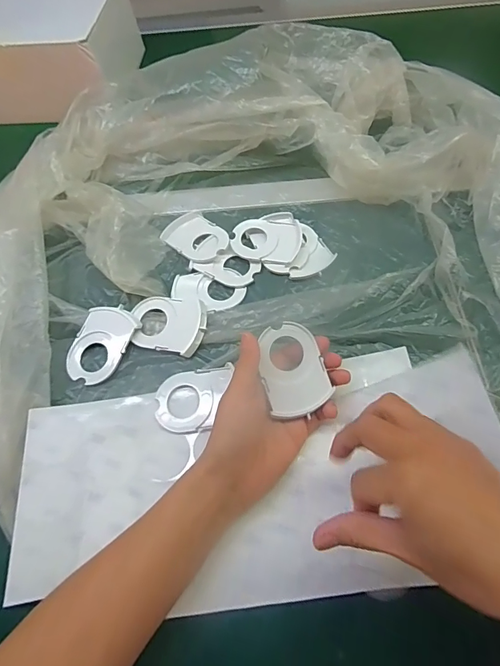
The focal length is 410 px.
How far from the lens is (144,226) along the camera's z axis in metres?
0.480

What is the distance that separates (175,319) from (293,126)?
26.4 cm

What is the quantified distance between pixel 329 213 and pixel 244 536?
0.342m

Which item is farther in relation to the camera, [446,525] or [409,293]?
[409,293]

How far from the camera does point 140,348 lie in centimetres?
42.4

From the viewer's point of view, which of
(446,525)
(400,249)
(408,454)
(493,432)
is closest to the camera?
(446,525)

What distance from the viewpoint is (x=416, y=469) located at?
0.774 ft

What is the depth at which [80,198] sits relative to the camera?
0.478 m

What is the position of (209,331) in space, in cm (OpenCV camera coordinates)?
(-3.9, -0.6, 42.3)

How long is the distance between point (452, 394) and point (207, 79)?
41.4cm

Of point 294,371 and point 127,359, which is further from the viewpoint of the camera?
point 127,359

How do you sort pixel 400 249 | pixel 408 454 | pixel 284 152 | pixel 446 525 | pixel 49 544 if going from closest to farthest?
pixel 446 525 < pixel 408 454 < pixel 49 544 < pixel 400 249 < pixel 284 152

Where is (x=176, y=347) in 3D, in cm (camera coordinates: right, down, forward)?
(-7.0, 1.0, 41.4)

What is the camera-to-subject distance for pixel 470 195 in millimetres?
440

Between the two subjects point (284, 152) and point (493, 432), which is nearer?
point (493, 432)

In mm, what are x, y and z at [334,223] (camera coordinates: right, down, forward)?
(100, -131, 469)

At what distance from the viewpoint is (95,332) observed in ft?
1.423

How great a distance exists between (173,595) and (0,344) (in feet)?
0.821

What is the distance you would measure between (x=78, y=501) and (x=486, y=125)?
1.794 feet

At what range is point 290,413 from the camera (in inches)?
14.06

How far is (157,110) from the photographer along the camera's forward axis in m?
0.463

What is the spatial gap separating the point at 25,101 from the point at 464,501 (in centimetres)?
77.6

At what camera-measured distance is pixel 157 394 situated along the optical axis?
0.400m
